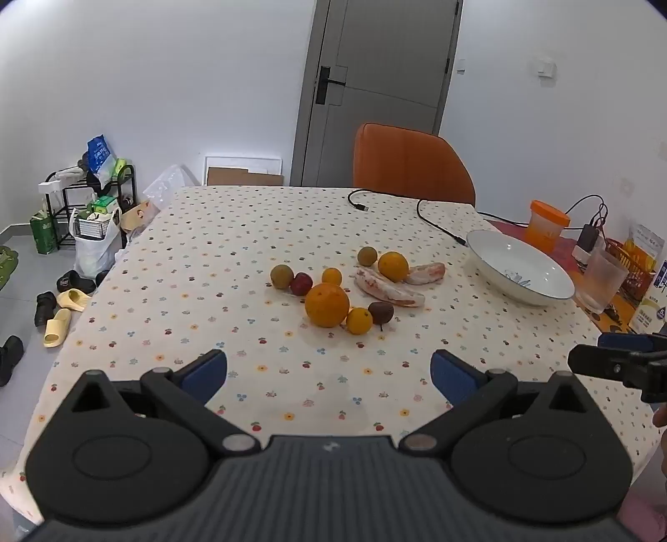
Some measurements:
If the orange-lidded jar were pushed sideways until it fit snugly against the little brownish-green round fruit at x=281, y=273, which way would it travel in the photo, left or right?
left
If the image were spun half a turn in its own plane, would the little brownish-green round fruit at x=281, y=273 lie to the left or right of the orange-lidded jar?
right
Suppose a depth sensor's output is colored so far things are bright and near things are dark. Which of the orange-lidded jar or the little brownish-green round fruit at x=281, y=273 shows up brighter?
the orange-lidded jar
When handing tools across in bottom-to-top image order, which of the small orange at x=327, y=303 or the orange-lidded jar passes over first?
the small orange
